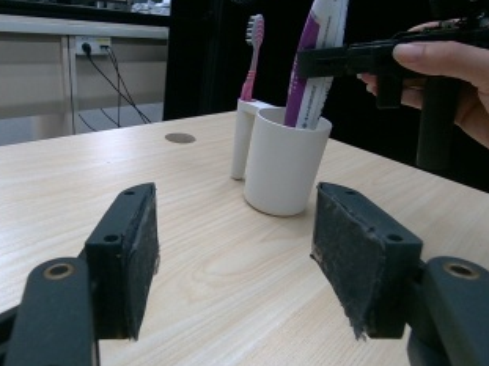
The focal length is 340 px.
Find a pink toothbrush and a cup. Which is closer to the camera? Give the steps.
Pink toothbrush: pixel (257, 21), depth: about 34.7 cm
Cup: pixel (286, 148), depth: about 31.5 cm
Comparison: 31.5 < 34.7
Closer to the camera: cup
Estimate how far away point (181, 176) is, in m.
0.414
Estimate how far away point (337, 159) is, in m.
0.528
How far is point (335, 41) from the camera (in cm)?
28.3
